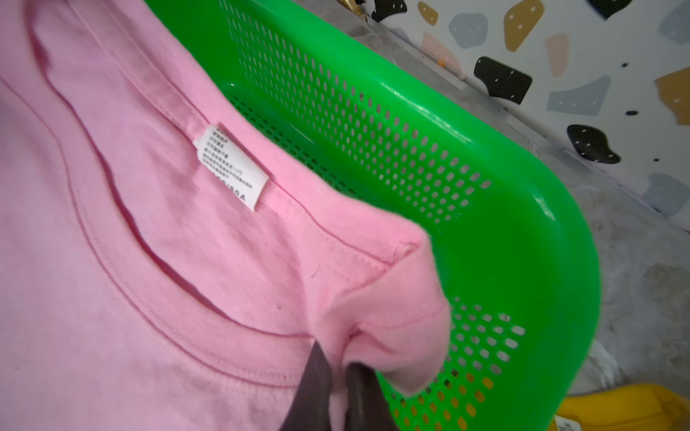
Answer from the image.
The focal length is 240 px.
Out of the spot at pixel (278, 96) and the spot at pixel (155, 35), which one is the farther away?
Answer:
the spot at pixel (278, 96)
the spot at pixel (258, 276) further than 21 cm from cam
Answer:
nope
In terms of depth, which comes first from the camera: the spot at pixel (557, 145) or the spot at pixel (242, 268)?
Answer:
the spot at pixel (242, 268)
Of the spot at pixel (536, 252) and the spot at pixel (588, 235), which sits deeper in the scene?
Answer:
the spot at pixel (536, 252)
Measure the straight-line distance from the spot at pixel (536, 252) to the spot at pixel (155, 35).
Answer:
23.6 cm
